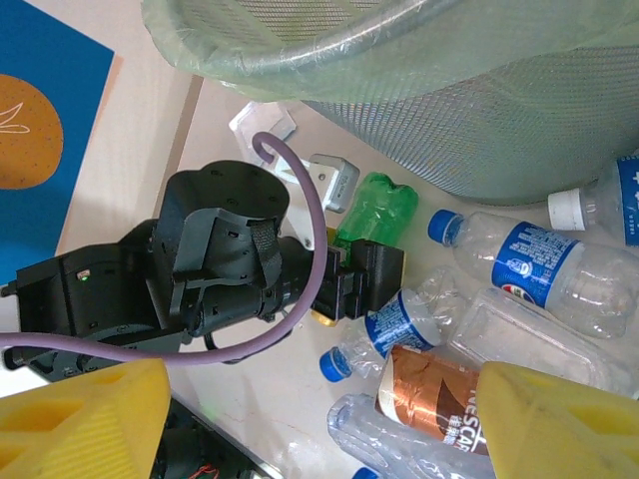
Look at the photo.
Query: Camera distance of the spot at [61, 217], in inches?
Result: Estimated at 24.8 in.
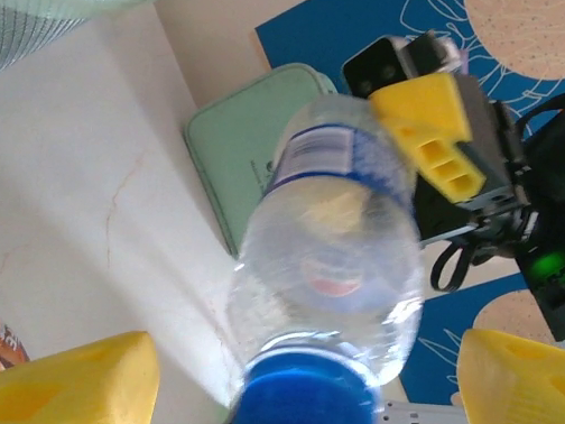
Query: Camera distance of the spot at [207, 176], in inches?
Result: Estimated at 25.8 in.
